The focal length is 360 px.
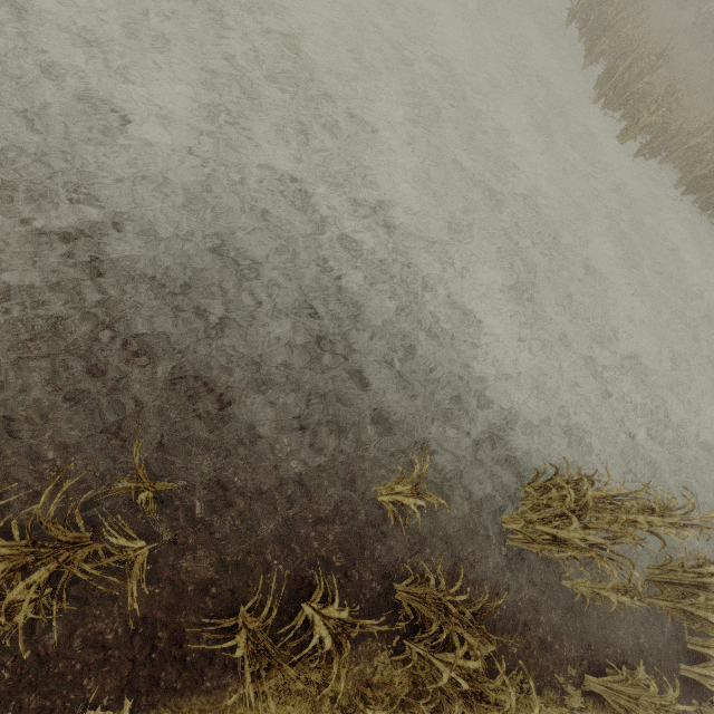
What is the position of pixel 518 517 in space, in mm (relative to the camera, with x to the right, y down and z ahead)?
(2353, 2337, 5211)

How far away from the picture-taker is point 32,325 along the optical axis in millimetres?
4359

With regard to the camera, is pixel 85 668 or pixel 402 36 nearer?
pixel 85 668

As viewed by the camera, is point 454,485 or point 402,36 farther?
point 402,36

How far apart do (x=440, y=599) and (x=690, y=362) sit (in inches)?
414

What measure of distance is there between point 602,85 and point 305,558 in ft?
62.7

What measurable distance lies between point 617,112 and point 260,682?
2129 cm

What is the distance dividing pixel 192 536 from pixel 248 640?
1421 mm

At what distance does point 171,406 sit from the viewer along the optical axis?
457 centimetres

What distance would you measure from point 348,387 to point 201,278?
279cm

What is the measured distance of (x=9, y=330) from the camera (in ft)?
13.9

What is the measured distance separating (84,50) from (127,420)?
6.72 metres

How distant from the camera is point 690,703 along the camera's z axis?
570 centimetres

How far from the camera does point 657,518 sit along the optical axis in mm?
5277

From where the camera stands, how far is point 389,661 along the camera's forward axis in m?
4.31

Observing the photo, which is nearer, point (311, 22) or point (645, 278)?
point (311, 22)

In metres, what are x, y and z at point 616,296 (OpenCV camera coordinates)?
(7.08, -1.66, 9.75)

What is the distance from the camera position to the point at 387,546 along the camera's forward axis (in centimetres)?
489

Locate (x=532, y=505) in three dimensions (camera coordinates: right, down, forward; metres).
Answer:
(2.77, 2.35, 5.63)

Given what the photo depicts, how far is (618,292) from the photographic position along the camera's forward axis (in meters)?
9.85

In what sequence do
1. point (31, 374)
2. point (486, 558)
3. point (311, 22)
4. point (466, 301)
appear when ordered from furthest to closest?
point (311, 22) → point (466, 301) → point (486, 558) → point (31, 374)

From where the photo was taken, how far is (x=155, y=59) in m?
6.79

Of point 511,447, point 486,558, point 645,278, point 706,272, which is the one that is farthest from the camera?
point 706,272
